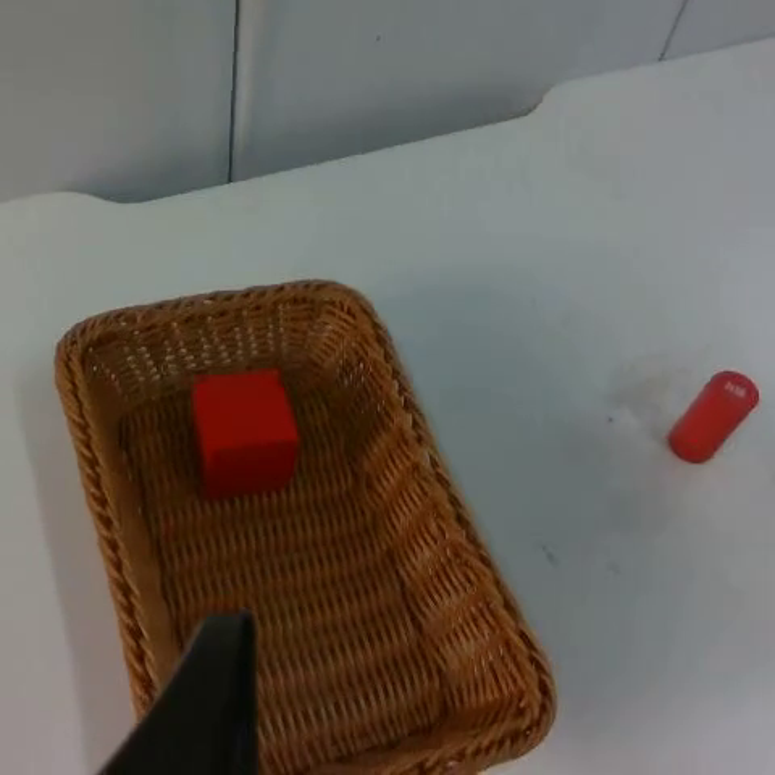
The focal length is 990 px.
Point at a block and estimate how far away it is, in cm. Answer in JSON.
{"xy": [244, 430], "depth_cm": 52.0}
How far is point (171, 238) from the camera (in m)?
0.699
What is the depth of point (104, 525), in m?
0.483
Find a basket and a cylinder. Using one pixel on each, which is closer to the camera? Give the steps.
Basket: pixel (477, 599), depth ≈ 49.3 cm
Cylinder: pixel (711, 417), depth ≈ 58.3 cm
Depths: 49.3 < 58.3
Answer: basket
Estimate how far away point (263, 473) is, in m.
0.540
